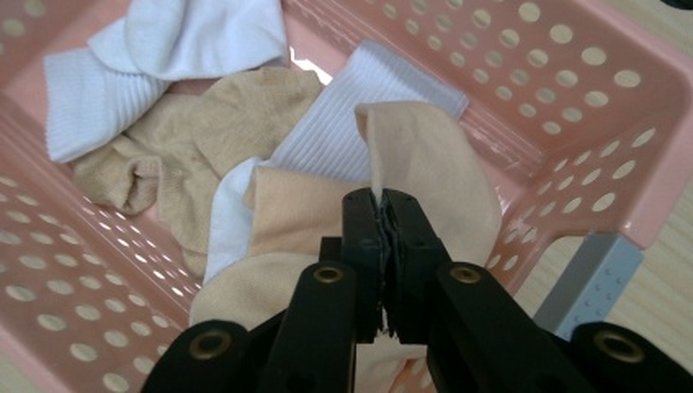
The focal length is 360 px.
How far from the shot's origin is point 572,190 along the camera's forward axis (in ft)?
0.494

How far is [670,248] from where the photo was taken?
194mm

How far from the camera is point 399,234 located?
0.270 feet

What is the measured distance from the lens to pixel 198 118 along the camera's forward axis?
0.185 metres

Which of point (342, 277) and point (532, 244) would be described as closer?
point (342, 277)

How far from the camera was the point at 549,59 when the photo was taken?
0.492ft

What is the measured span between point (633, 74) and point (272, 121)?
0.504 feet

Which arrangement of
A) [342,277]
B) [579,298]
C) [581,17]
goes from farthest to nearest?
[581,17]
[579,298]
[342,277]

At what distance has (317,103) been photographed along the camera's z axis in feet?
0.595

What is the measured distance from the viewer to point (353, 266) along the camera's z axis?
79 millimetres

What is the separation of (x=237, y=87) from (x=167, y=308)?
0.119 m

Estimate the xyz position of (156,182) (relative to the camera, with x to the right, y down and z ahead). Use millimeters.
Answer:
(-98, -7, 182)

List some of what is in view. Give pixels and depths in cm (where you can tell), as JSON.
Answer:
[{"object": "peach-coloured sock", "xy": [424, 176]}, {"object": "pink basket", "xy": [589, 154], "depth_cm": 15.8}]

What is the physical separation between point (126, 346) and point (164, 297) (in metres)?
0.047

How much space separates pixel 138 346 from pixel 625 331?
0.505 ft

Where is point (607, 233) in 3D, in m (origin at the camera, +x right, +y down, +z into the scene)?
(0.086, 0.012, 0.116)

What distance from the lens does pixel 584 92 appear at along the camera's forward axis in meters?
0.151

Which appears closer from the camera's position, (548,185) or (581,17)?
(581,17)
